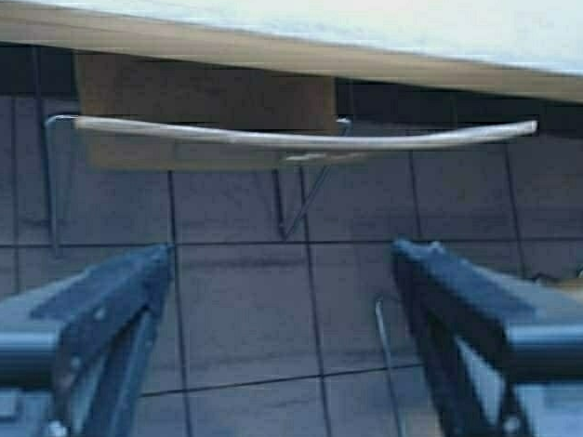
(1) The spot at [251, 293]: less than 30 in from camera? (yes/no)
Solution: no
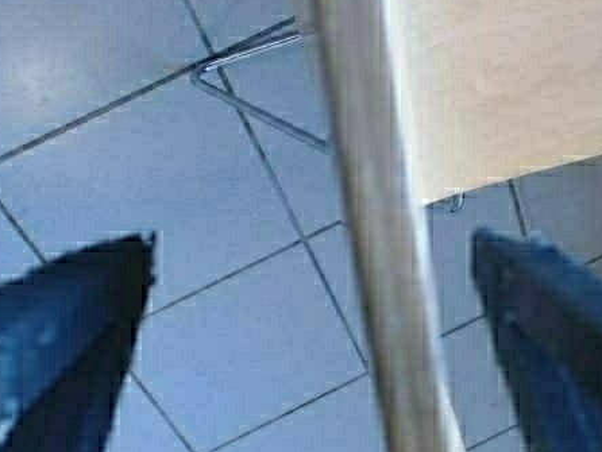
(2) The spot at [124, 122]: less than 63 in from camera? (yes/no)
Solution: yes
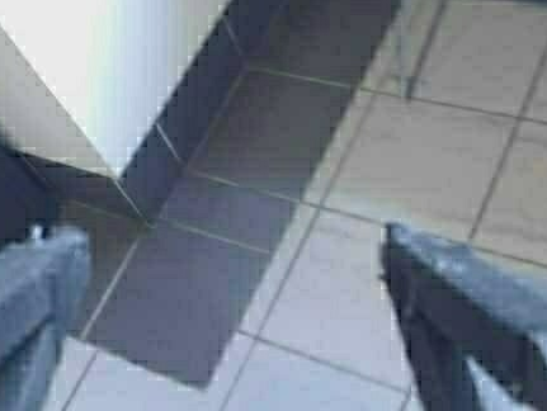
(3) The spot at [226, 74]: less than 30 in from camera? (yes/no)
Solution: no
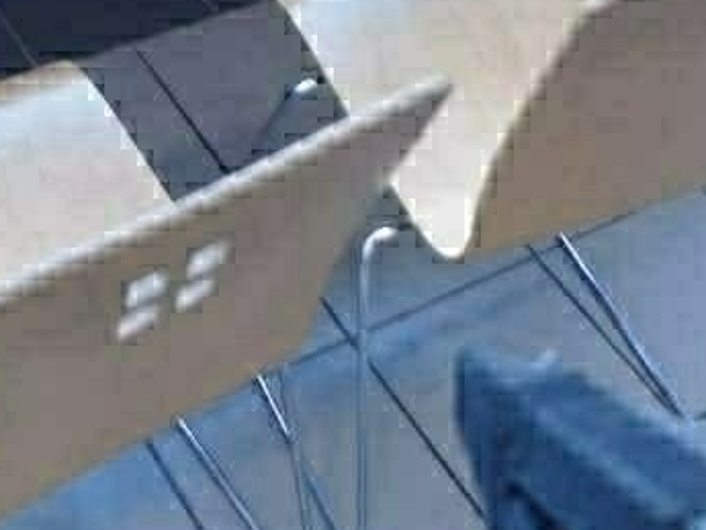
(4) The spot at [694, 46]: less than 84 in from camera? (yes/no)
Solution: yes
